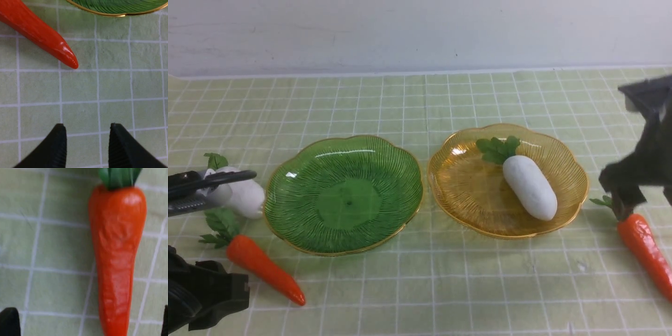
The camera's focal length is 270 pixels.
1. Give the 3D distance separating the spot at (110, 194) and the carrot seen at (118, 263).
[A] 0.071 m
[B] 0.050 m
B
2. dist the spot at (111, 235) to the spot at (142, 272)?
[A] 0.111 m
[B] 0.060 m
B
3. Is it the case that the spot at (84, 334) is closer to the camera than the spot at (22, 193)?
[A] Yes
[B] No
B
